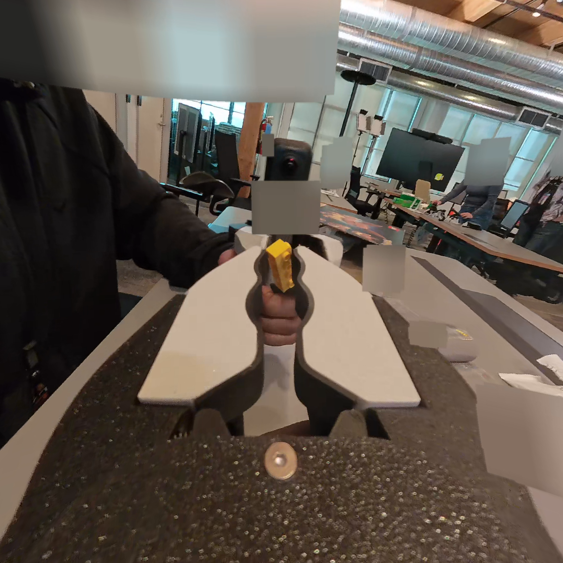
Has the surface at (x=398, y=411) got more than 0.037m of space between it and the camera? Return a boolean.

true

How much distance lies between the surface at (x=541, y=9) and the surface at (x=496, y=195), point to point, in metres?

approx. 2.04m

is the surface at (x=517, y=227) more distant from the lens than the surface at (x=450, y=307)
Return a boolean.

true

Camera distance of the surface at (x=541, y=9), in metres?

approx. 2.94m

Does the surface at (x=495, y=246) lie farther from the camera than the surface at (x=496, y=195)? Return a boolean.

false

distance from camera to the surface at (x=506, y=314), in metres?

approx. 0.58m

